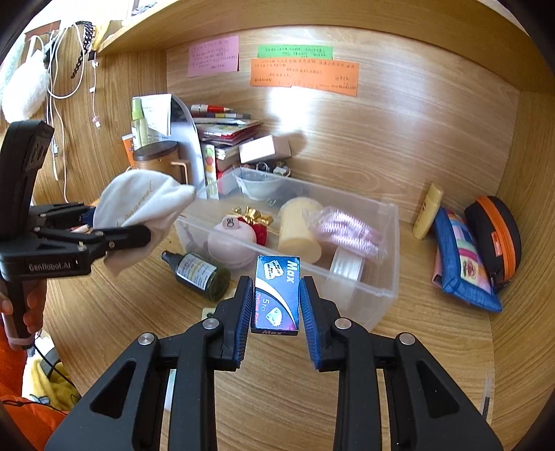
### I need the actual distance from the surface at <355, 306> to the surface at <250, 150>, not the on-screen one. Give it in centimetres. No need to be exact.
approximately 31 cm

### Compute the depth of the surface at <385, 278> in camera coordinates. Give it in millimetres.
approximately 179 mm

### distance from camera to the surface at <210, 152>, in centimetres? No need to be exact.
approximately 36 cm

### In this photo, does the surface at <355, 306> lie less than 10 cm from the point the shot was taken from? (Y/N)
N

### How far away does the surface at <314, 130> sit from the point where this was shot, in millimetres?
approximately 369 mm

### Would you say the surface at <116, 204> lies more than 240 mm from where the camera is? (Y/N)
N

